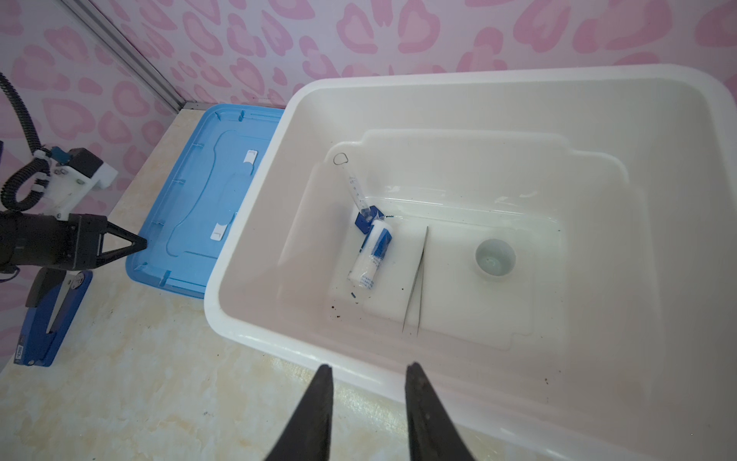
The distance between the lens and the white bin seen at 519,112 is 222 millimetres.
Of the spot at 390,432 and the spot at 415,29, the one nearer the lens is the spot at 390,432.
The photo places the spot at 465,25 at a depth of 318 millimetres.
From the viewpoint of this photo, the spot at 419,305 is 318 millimetres away.
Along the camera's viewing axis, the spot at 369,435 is 283 millimetres out.
